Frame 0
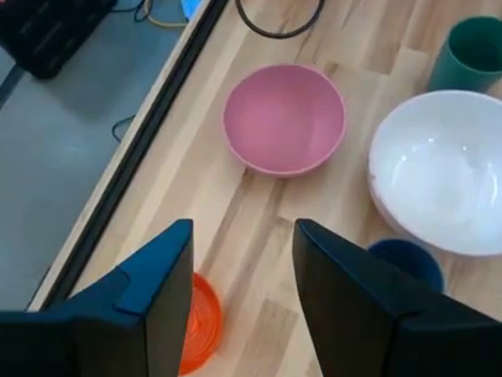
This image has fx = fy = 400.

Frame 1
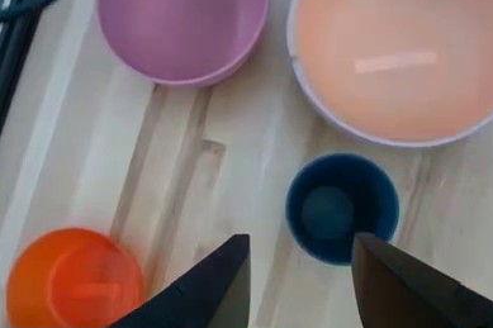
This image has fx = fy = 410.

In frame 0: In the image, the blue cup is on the right.
